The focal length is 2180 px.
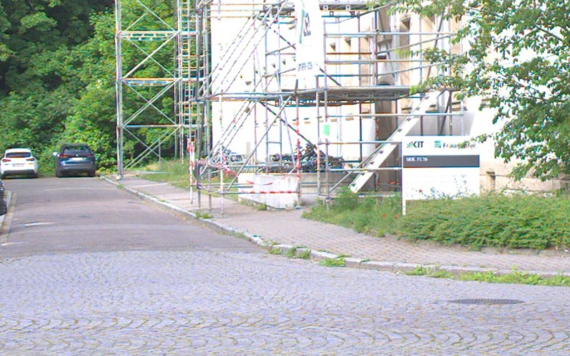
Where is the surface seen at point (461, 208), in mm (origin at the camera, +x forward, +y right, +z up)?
(30460, 2469, -434)

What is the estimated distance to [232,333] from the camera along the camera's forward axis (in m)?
17.1

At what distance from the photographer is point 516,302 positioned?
20957mm

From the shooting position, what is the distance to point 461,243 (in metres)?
29.8

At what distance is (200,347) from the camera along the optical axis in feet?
52.8

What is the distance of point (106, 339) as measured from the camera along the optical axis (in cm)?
1664

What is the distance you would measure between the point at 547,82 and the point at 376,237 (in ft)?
13.0

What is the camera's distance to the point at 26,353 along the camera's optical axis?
51.8 feet

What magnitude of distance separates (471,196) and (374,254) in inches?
206

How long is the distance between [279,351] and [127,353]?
1.09 metres

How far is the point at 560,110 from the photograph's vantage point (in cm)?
3052

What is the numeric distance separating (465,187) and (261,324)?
676 inches

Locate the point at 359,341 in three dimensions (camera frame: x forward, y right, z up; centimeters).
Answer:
(1656, 56, -123)

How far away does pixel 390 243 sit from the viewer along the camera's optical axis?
3160cm

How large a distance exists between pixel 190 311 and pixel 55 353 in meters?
3.66

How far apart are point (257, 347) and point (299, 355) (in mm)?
547

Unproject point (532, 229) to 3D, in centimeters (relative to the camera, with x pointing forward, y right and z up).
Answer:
(2787, 318, -66)

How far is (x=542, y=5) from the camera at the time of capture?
2979 cm
